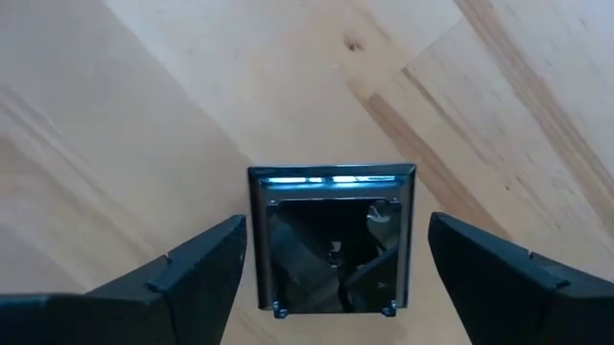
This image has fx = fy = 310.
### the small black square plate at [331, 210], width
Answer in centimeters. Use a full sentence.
The real width of the small black square plate at [331, 210] is roughly 5.8 cm.

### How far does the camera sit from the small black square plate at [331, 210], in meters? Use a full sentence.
The distance from the camera to the small black square plate at [331, 210] is 0.111 m.

